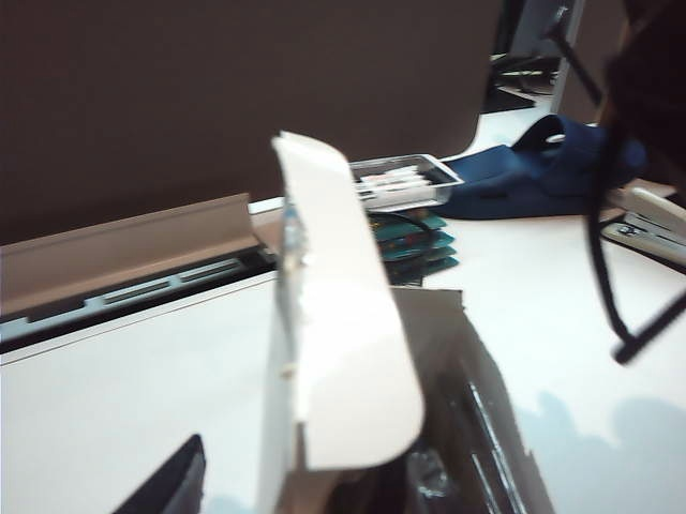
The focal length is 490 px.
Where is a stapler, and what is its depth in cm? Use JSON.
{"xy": [651, 227], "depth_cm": 59.1}
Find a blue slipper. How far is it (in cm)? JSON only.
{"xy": [539, 177], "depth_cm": 64.1}
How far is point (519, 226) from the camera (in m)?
0.648
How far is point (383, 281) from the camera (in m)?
0.102
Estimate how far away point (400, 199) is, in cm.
55.8
